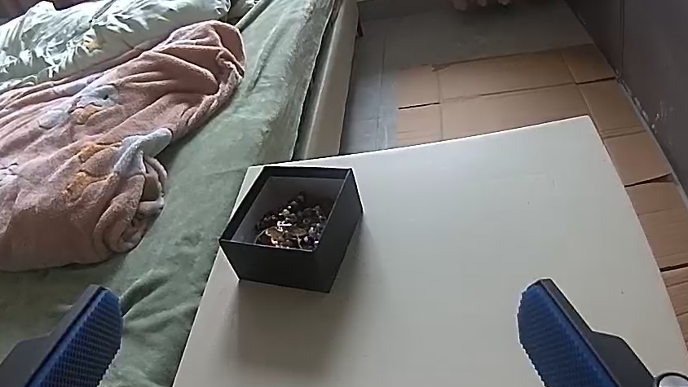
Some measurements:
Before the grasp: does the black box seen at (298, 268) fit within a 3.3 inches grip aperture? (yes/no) No.
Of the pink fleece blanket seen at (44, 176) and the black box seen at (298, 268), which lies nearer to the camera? The black box.
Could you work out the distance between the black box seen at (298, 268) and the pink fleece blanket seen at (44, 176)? Approximately 429 millimetres.
